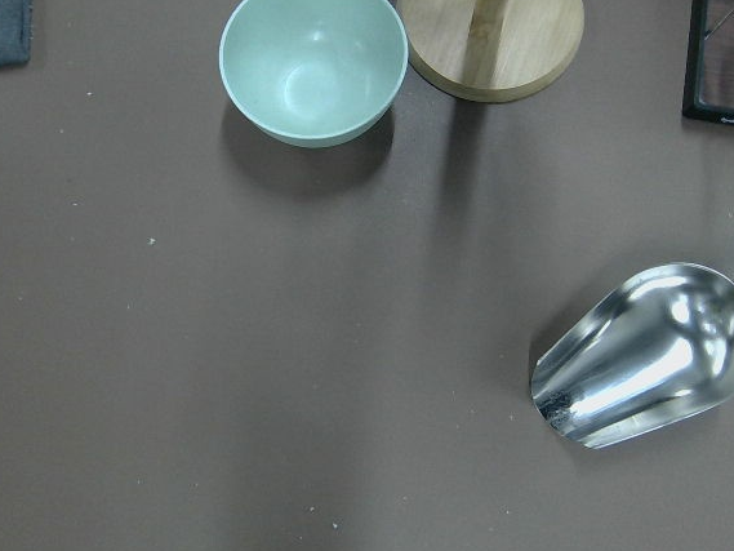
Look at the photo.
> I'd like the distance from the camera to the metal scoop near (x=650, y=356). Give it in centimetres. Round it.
41
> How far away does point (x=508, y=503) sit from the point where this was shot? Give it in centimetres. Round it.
41
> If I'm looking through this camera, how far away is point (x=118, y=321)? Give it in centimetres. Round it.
44
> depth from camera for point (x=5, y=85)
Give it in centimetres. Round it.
48
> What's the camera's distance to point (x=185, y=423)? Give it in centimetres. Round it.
42
